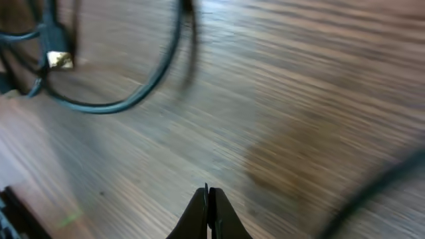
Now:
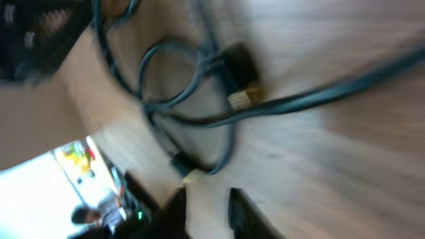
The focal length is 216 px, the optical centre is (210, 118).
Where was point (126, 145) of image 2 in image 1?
[22, 155]
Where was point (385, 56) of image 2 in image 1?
[421, 149]
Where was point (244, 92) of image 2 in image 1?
moved
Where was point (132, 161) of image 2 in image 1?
[25, 178]
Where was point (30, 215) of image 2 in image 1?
out of view
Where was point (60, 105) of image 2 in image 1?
out of view
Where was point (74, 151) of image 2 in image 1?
out of view
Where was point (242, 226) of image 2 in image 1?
on the gripper
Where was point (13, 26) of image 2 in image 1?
out of view
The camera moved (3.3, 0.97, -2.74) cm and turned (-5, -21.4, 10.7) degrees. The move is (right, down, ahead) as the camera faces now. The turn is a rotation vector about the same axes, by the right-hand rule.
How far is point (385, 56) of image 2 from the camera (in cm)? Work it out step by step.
Match in image 1: (421, 149)
Lens distortion: small
Without the rotation = (421, 149) rotated by (5, 21.4, -10.7) degrees = (691, 65)
Parallax in x = 691 - 385 = 306 px
Pixels from centre = 691 - 210 = 481 px
Depth = (focal length × move right - pixels from centre × move ahead) / parallax = (216 × 3.3 - 481 × (-2.74)) / 306 = (712.8 - (-1317.94)) / 306 = 2030.74 / 306 = 6.6 cm
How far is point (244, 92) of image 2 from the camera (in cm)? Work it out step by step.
Match in image 1: it moved, so can't triangulate
Depth by eye ≈ 11.6 cm
